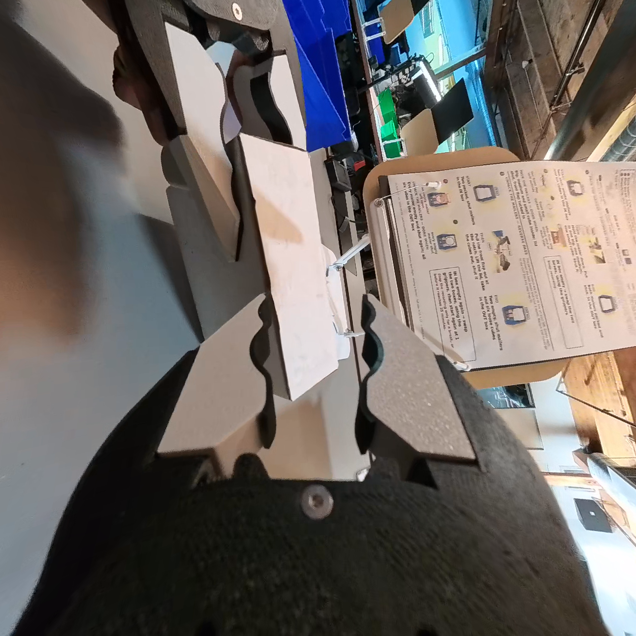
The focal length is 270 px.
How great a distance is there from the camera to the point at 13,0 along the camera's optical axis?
0.159 m

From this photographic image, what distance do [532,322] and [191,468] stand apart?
0.429m

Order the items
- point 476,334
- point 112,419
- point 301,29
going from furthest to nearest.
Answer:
point 301,29 → point 476,334 → point 112,419

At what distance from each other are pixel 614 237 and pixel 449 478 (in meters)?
0.563

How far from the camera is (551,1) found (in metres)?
4.287

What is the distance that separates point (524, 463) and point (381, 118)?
2783 mm

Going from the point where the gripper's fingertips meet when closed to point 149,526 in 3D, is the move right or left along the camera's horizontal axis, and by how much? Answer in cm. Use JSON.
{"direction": "left", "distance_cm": 2.9}

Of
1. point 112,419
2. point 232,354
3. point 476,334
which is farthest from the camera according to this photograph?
point 476,334

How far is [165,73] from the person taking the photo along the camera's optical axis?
0.113 metres

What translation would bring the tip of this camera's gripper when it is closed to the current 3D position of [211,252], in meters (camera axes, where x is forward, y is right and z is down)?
(0.026, -0.071, -0.029)

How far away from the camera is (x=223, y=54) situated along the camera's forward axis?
337 mm

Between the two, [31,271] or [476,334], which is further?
[476,334]

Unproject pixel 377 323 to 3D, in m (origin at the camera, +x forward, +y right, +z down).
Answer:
(0.107, 0.024, 0.002)

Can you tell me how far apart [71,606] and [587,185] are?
62.5cm

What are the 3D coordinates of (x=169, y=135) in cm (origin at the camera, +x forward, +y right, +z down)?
(12.7, -7.0, -8.7)

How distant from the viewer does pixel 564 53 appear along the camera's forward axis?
167.28 inches

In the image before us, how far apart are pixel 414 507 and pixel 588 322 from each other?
1.546 feet

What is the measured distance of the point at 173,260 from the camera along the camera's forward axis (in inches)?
8.84

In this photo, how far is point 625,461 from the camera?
4.242m

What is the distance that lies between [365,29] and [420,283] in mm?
2912

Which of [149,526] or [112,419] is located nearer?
[149,526]

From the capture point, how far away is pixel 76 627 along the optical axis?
0.121 feet

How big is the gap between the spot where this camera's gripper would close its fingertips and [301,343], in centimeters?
3.7

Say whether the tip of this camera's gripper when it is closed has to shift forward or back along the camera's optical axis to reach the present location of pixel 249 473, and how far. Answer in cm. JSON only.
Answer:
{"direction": "back", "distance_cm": 9.5}

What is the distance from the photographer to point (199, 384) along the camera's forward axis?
79 millimetres

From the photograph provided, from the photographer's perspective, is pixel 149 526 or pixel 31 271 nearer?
pixel 149 526

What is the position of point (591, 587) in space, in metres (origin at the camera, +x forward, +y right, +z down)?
(4.193, 4.296, 4.234)
